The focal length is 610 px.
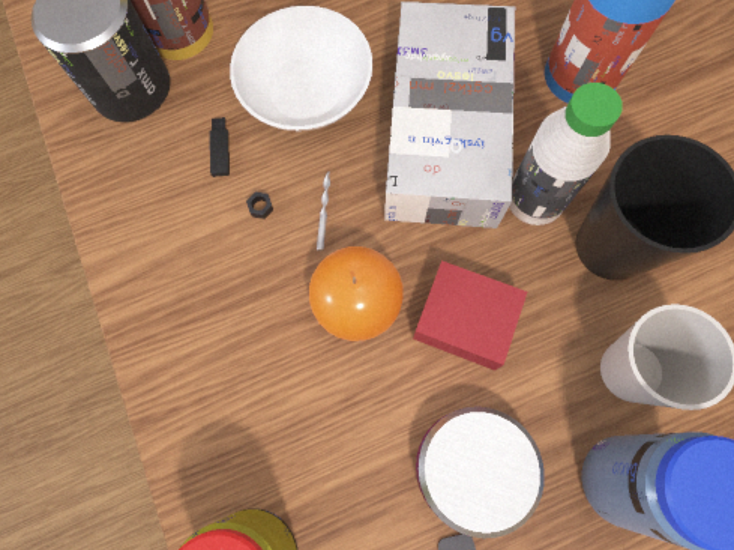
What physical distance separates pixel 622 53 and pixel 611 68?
0.019m

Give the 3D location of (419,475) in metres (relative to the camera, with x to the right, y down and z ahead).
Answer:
(0.036, 0.137, 0.427)

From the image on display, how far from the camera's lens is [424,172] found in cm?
45.8

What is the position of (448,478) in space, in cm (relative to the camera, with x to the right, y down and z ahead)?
(5.4, 13.7, 42.3)

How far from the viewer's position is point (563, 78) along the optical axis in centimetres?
51.6

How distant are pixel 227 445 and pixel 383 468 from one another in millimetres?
118

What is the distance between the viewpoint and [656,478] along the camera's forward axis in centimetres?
34.0

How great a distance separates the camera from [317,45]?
1.787 feet

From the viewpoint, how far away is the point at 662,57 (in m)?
0.549

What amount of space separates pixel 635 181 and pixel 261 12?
36.2 cm

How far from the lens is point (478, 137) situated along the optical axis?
1.527 ft

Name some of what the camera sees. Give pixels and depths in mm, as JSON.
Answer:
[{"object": "jar", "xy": [685, 490], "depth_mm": 327}, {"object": "can", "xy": [101, 44], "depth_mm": 437}, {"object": "cup", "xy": [671, 359], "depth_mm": 459}]

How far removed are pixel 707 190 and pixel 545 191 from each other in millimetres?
103

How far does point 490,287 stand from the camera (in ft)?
1.508

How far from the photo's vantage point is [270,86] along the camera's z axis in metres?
0.542
